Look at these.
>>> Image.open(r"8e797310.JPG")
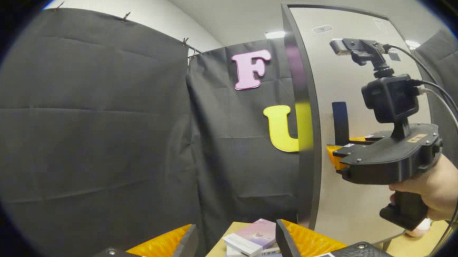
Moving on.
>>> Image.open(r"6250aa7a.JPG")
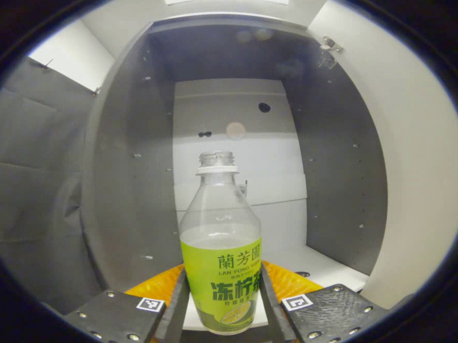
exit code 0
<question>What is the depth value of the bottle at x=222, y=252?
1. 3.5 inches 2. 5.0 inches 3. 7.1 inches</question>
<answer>1</answer>
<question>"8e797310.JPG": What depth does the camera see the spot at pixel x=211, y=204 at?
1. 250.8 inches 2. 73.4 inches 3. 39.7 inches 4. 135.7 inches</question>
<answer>3</answer>
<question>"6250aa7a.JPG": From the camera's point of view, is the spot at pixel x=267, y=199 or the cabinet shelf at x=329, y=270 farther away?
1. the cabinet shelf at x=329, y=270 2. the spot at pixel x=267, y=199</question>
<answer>2</answer>
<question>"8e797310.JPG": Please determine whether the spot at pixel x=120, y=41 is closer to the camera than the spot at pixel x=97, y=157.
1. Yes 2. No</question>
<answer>2</answer>
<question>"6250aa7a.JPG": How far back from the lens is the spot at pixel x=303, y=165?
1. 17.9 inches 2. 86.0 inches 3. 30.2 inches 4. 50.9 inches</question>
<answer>1</answer>
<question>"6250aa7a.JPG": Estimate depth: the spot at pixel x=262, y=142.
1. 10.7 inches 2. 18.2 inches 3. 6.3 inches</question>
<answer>2</answer>
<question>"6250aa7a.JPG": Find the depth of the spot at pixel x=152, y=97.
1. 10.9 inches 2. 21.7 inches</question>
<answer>1</answer>
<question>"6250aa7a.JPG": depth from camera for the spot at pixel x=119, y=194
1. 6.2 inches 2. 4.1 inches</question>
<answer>1</answer>
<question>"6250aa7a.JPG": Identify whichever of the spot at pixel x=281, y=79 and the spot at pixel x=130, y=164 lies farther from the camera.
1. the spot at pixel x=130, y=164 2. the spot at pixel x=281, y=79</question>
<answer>2</answer>
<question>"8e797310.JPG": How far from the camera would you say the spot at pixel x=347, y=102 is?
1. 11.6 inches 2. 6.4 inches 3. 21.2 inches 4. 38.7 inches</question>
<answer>1</answer>
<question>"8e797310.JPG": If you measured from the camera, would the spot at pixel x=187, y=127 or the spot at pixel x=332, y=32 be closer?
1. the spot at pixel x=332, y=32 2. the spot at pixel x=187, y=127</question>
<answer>1</answer>
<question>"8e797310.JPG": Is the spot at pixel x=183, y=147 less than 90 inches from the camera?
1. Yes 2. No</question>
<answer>1</answer>
